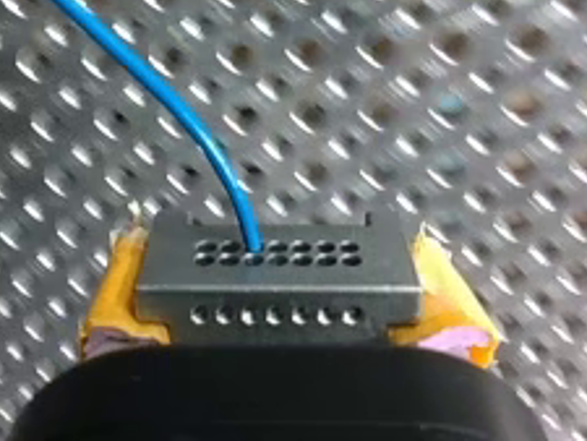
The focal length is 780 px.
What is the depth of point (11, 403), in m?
0.30
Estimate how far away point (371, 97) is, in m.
0.23
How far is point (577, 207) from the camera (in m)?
0.24
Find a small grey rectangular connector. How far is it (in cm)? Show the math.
Position in the image: (327, 288)
Edge pixels: (139, 277), (416, 277)
Apparent size = 416 - 139 = 277 px
Physical size ~ 4.3 cm
Distance = focal length * physical size / apparent size = 780 * 4.3 / 277 = 12.1 cm
